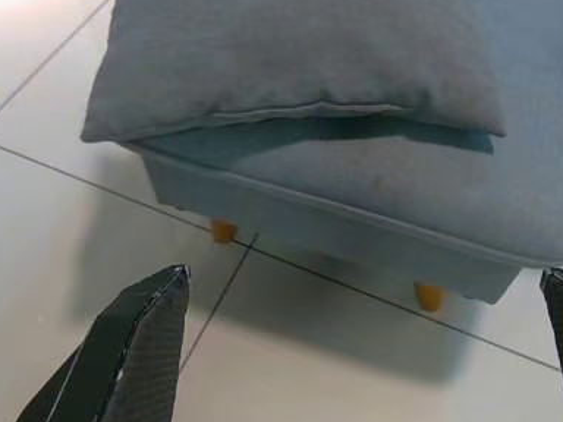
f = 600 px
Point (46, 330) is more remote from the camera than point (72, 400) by 80.0 cm.
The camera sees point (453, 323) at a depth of 84.6 cm.
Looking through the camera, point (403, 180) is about 51.9 cm away.
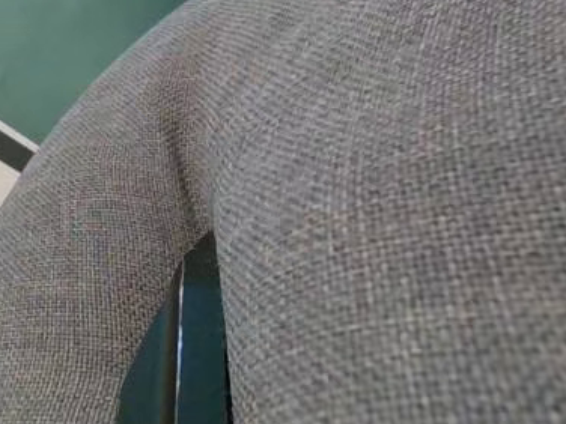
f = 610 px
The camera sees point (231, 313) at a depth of 7.1 cm.
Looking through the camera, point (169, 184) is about 11.3 cm away.
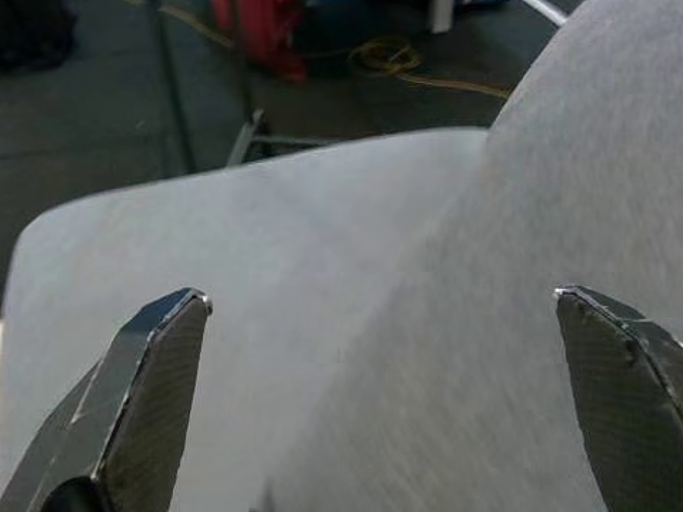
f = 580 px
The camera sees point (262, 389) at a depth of 39.3 cm.
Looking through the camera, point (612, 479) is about 9.0 cm away.
